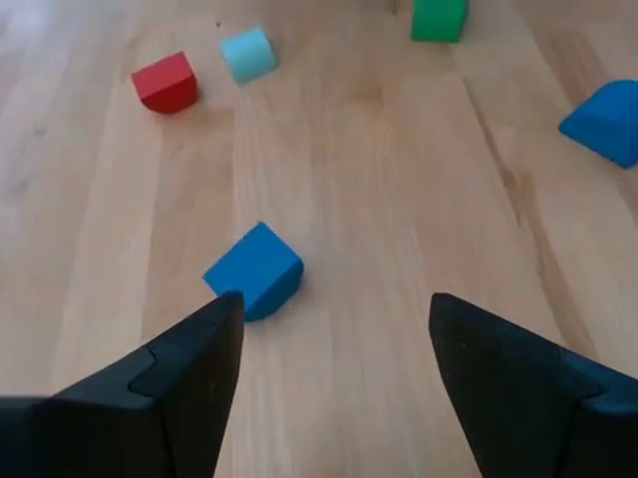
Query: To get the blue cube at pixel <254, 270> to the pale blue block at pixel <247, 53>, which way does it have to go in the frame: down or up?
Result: up
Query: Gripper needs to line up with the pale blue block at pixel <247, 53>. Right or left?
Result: left
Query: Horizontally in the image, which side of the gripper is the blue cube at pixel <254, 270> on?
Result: left
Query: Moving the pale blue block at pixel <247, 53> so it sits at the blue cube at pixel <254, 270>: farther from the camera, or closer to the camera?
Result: closer
